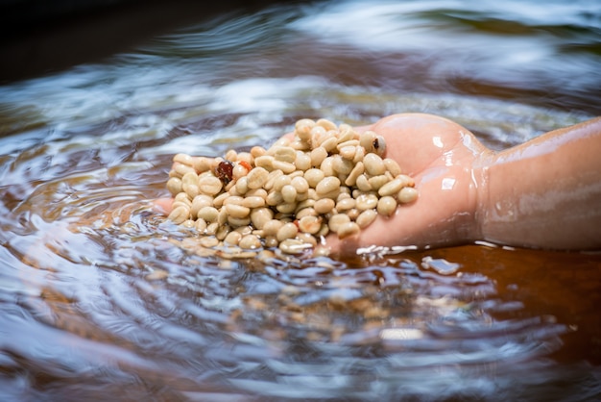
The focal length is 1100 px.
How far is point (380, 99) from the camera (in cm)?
74.7
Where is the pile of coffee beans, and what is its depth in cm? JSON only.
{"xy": [290, 189], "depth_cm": 55.8}
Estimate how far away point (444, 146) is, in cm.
58.2
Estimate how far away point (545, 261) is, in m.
0.540
